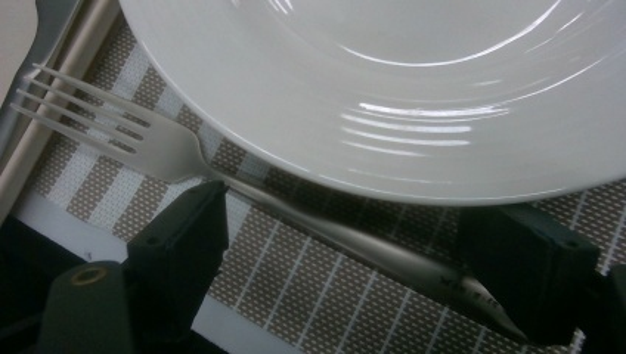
In terms of distance to the camera, which is greater: the fork at pixel (267,199) or the surface at (560,127)?
the fork at pixel (267,199)
Is the surface at (174,229) at less than 3 centimeters from the camera?
no
Which has more distance from the camera: the white plate at pixel (383,89) or the surface at (129,103)?
the surface at (129,103)
How far off is the white plate at pixel (383,89) from the fork at pixel (267,199) (cm)?
about 5.6 centimeters
How far away does the striped mat at pixel (310,294) sit from the point where this was shot (cm)?
about 11.2 centimeters
Give the depth of the surface at (499,145) relative to the camera. [cm]
about 8.7 centimeters
